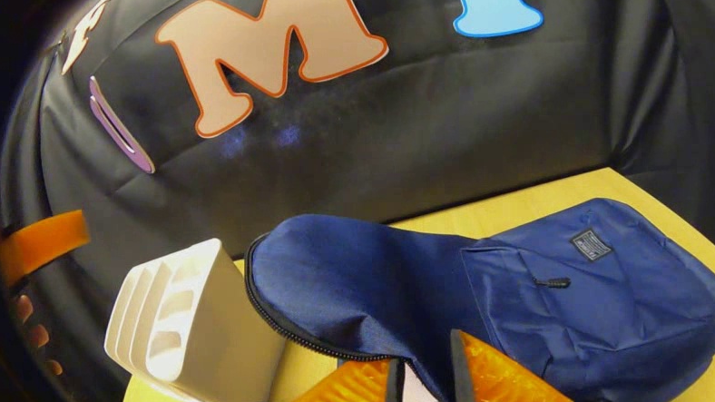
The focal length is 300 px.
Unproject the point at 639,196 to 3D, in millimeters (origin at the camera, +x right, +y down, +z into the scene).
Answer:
(471, -19, 321)

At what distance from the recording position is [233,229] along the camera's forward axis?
62.9 cm

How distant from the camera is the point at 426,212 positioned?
553 millimetres

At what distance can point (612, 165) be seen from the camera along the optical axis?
1.428 ft

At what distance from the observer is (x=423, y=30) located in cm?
37.1

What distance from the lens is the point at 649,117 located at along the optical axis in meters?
0.34

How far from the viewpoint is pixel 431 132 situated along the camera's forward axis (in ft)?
1.52

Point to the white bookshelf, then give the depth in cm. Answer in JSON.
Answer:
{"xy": [200, 322], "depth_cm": 26.3}

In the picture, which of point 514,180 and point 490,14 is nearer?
point 490,14

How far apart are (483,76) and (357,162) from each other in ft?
0.89

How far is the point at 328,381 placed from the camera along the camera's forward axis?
0.09 meters

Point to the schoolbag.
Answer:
(593,308)

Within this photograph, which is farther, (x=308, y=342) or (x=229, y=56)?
(x=229, y=56)

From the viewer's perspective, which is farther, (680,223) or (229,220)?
(229,220)

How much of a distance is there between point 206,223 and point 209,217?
24 mm

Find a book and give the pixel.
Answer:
(421,397)

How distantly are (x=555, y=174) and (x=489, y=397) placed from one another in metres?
0.55

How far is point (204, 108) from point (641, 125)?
85.5cm

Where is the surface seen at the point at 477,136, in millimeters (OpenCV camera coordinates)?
(200, -129, 456)

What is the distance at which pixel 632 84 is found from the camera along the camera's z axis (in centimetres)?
32.2
